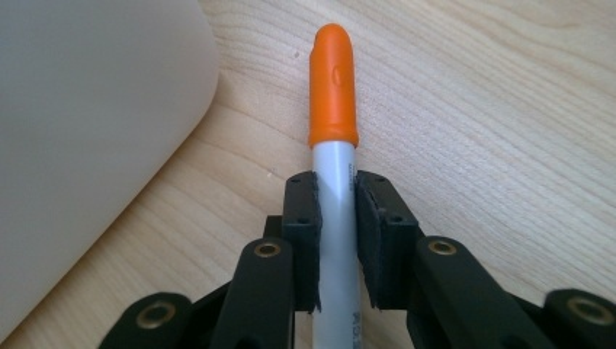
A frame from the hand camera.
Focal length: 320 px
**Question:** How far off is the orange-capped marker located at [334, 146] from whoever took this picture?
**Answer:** 9.2 centimetres

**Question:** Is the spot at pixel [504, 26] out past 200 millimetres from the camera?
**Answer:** No

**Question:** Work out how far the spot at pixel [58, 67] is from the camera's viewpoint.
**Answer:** 6.6 centimetres

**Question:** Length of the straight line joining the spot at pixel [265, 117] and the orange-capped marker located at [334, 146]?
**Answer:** 4.5 centimetres

